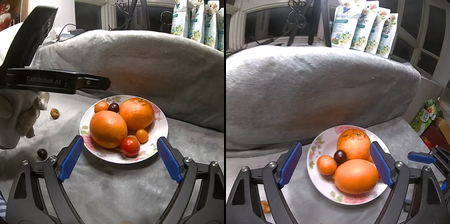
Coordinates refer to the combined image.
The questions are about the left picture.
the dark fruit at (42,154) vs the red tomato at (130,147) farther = dark fruit
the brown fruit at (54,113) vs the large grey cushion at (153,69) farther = brown fruit
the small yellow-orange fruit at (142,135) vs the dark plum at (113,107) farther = dark plum
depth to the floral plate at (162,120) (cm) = 20
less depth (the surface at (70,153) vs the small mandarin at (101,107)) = surface at (70,153)
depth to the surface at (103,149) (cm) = 18
